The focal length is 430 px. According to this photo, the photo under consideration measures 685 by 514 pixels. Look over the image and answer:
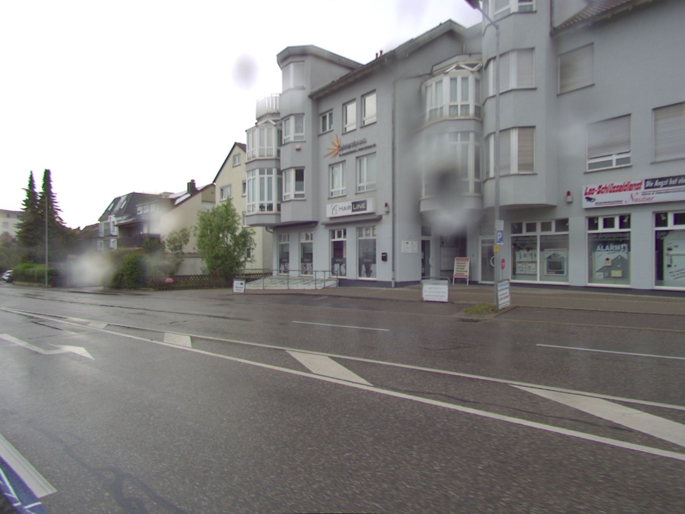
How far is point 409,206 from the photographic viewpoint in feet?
61.1

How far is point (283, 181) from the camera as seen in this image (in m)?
23.3

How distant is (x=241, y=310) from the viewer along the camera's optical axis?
1470cm

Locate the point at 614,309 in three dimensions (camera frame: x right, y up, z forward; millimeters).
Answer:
(7123, -1342, 11311)

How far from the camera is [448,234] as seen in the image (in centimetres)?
2055

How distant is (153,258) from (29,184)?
49.7m

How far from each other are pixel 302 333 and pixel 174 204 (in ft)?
108

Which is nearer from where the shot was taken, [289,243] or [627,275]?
[627,275]

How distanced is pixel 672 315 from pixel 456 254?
1081 cm

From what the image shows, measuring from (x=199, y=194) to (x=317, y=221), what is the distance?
97.9 feet

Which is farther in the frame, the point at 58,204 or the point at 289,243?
the point at 58,204

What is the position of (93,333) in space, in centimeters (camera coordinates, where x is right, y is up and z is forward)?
(-586, -174, 998)

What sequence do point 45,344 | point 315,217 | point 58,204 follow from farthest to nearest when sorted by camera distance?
point 58,204
point 315,217
point 45,344

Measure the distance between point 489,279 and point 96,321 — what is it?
15613mm

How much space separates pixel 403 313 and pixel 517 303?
352 centimetres

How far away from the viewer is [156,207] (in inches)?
1963

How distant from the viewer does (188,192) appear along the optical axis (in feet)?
165

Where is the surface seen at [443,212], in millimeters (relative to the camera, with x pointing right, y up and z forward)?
(4280, 1843, 18086)

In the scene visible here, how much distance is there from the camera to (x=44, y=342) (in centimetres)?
880

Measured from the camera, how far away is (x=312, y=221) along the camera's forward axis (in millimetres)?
22407

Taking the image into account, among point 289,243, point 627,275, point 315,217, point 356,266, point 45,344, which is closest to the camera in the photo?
point 45,344

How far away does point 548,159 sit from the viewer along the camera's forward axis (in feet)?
51.4

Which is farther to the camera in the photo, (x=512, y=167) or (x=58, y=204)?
(x=58, y=204)
